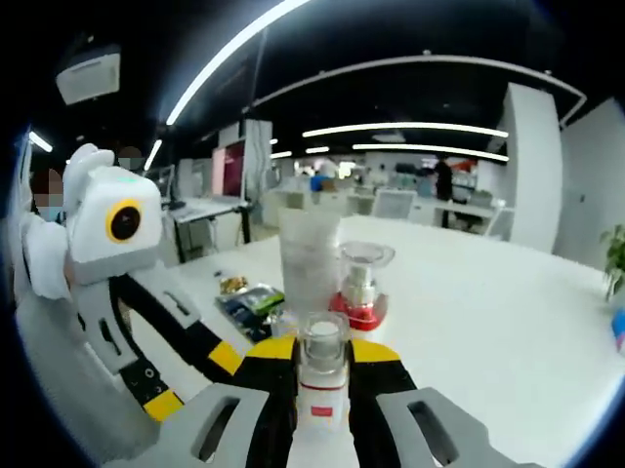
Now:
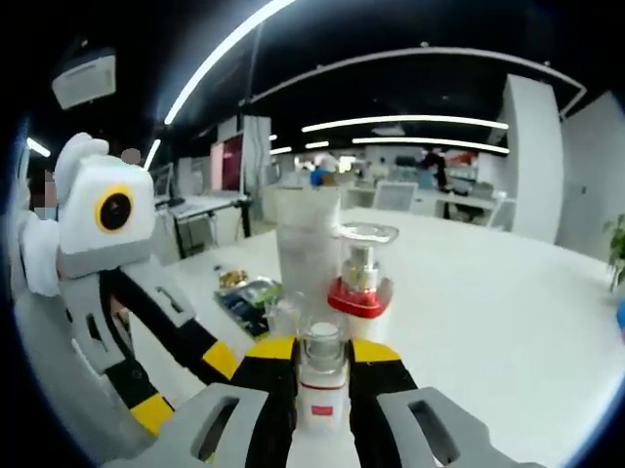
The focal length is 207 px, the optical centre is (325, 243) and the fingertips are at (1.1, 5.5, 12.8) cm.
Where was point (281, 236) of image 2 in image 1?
[285, 252]
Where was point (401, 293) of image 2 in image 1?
[397, 304]
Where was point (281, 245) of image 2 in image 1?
[285, 260]
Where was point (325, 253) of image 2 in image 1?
[326, 269]
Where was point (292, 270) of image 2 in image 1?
[294, 284]
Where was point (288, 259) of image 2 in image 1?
[291, 274]
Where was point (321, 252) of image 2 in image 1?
[322, 267]
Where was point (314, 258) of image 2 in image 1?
[315, 274]
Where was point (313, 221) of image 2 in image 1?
[316, 240]
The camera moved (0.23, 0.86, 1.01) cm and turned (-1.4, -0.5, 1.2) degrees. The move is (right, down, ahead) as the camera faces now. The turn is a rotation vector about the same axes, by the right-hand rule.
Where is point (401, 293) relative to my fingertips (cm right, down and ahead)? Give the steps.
Same point in image 1: (397, 304)
Lens distortion: small
Corrected for the turn = (397, 304) rotated by (1.4, 0.5, -1.2) degrees = (400, 297)
Disparity in y = 297 − 293 = 4 px, too small to triangulate
Estimated depth ≈ 34.4 cm
Right of the camera ≈ 13.7 cm
Down from the camera ≈ 9.0 cm
Offset = (right, down, depth) − fingertips = (13.7, 9.0, 34.4) − (1.1, 5.5, 12.8) = (12.6, 3.5, 21.6) cm
Is that point where the fingertips would close? no
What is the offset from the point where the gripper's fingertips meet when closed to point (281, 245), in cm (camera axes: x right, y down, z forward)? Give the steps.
Same point in image 1: (285, 260)
Lens distortion: small
Corrected for the turn = (285, 260) rotated by (1.4, 0.5, -1.2) degrees = (287, 256)
Disparity in y = 256 − 245 = 11 px
Pixels from centre = 256 − 243 = 13 px
Depth = (focal length × move down − pixels from centre × move ahead) ÷ disparity = (207 × 0.86 − 13 × 1.01) ÷ 11 = (178.02 − 13.13) ÷ 11 = 164.89 ÷ 11 = 15.0 cm
Right of the camera = (x − centre x) × depth ÷ focal length = (281 − 325) × 15.0 ÷ 207 = -3.2 cm
Down from the camera = (y − centre y) × depth ÷ focal length = (245 − 243) × 15.0 ÷ 207 = 0.1 cm
Offset = (right, down, depth) − fingertips = (-3.2, 0.1, 15.0) − (1.1, 5.5, 12.8) = (-4.3, -5.4, 2.2) cm
Is that point where the fingertips would close? no
